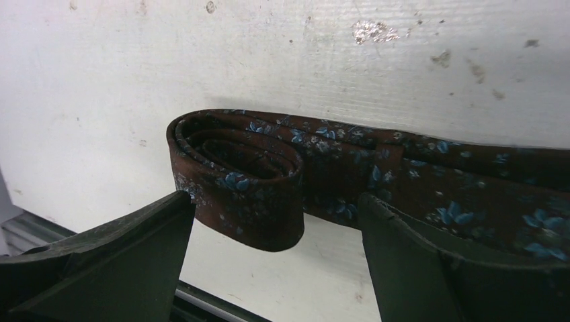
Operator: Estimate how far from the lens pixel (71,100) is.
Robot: About 27.2 centimetres from the camera.
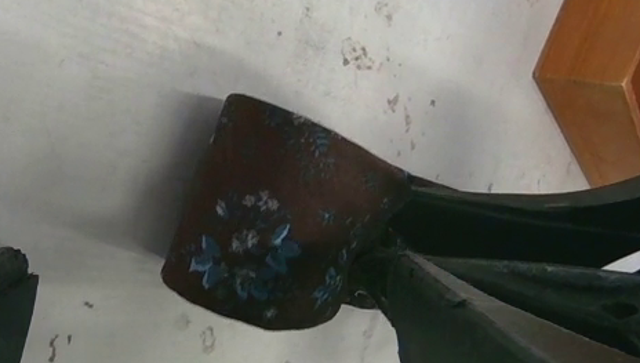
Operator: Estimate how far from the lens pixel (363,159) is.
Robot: About 17.6 centimetres from the camera.
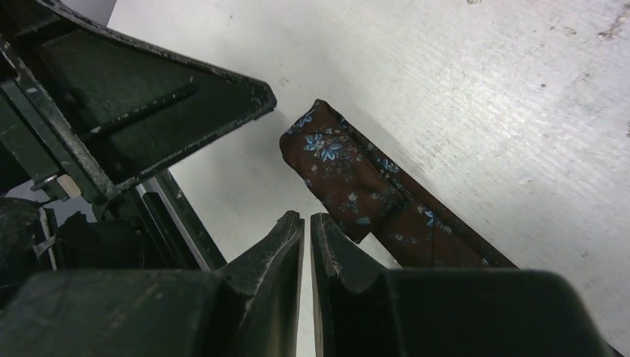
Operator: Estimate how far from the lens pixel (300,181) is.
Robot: About 22.2 centimetres from the camera.
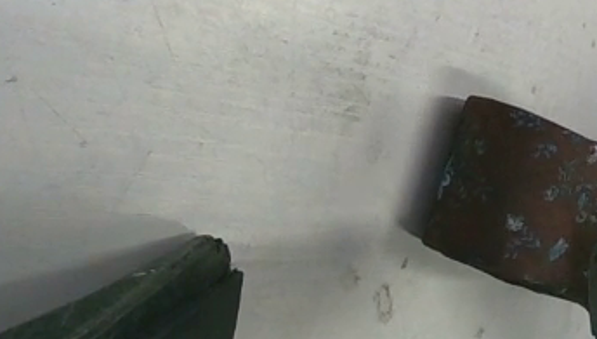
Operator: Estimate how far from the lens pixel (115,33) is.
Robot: About 13.6 centimetres from the camera.
